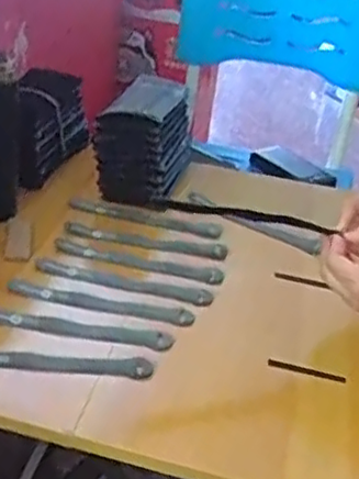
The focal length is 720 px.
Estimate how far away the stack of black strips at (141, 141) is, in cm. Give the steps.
Opposite edges: (141, 75), (142, 206)
Physical span ≈ 17.7 cm
Apparent span = sqrt((142 - 141)^2 + (206 - 75)^2) = 131 px
Depth = focal length * physical span / apparent span = 720 * 17.7 / 131 = 97.3 cm
